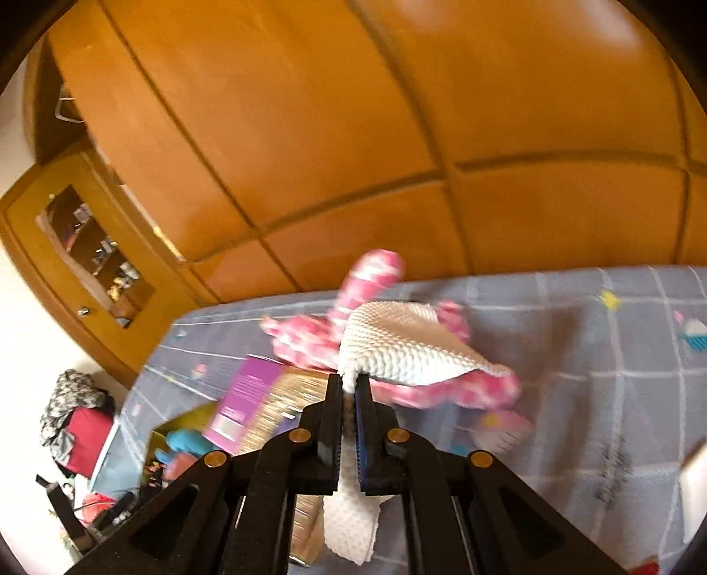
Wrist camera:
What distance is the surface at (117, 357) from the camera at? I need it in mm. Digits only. 1400
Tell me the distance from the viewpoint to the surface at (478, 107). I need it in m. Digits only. 0.215
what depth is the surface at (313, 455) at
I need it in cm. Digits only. 7.3
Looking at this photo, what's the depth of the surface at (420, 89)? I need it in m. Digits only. 0.225
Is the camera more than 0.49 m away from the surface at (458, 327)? Nope
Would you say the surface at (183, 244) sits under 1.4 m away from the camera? Yep
